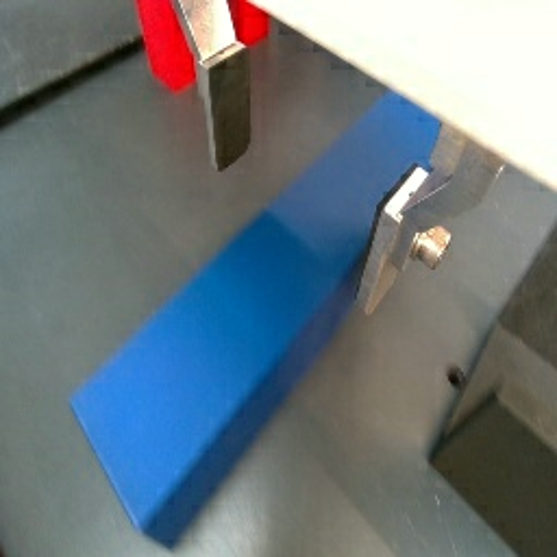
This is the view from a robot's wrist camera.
In this image, the depth of the surface at 131,175 is roughly 196 mm.
In this image, the depth of the surface at 497,301 is roughly 158 mm.
In this image, the depth of the surface at 153,342 is roughly 104 mm.
In this image, the depth of the surface at 98,523 is roughly 116 mm.
In this image, the depth of the surface at 397,75 is roughly 69 mm.
In this image, the depth of the surface at 316,377 is roughly 141 mm.
In the real scene, the surface at 316,377 and the surface at 153,342 are separated by 68 mm, point to point.
The surface at 162,455 sits 89 mm from the camera.
